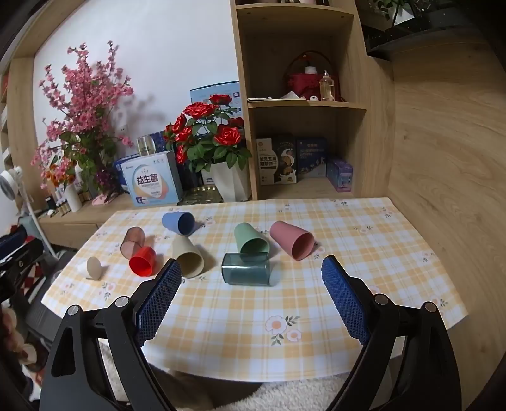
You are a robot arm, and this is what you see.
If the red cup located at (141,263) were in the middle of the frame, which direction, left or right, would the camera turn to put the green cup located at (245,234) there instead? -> right
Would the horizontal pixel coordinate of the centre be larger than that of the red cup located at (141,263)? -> yes
